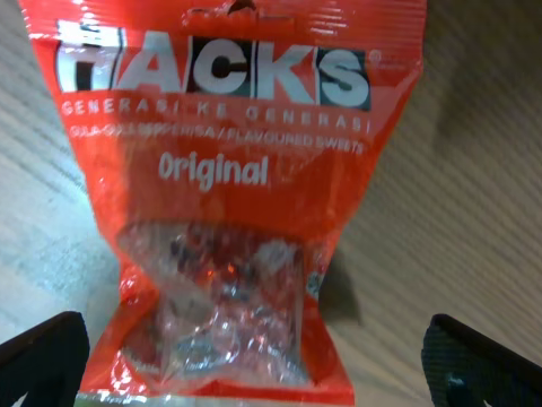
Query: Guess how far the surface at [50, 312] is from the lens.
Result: Depth: 16.2cm.
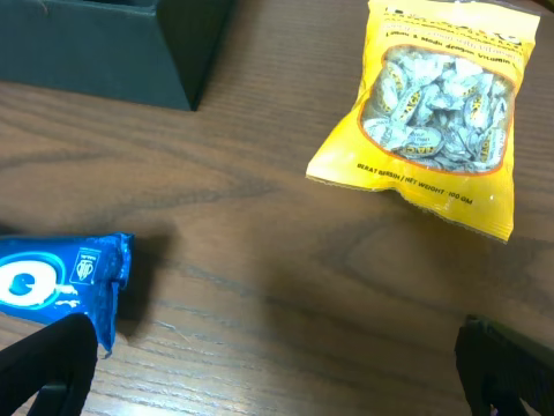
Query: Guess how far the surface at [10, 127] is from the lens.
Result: Depth: 24.7cm.
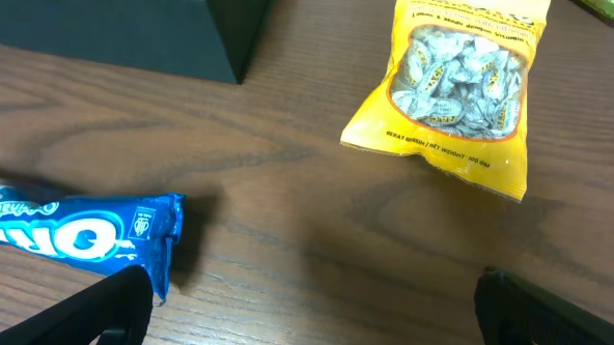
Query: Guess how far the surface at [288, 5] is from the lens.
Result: Depth: 27.6cm.
